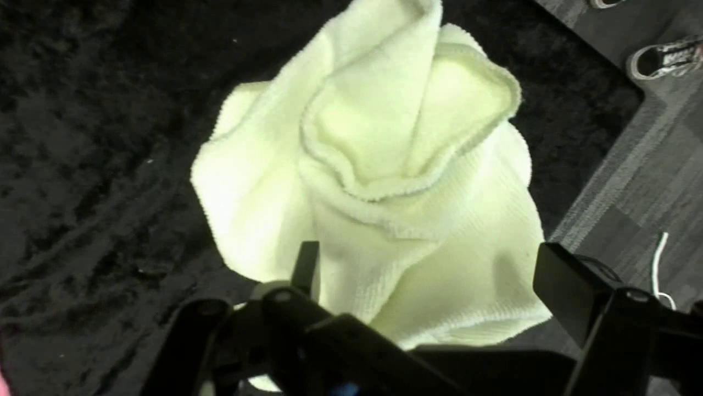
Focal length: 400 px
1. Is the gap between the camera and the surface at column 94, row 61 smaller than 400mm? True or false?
true
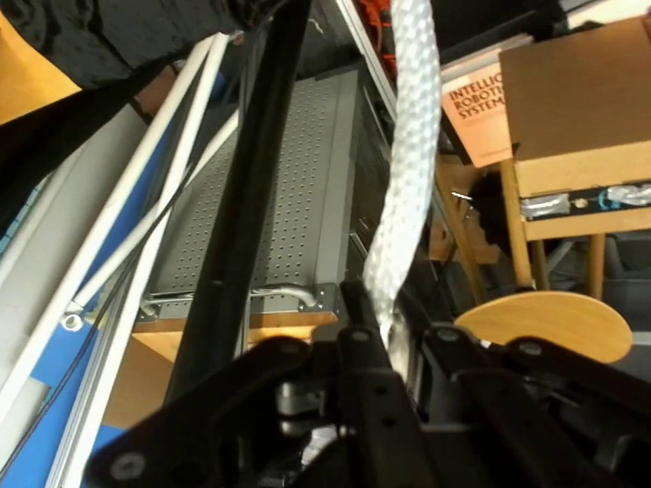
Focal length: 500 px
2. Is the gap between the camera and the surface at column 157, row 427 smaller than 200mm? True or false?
true
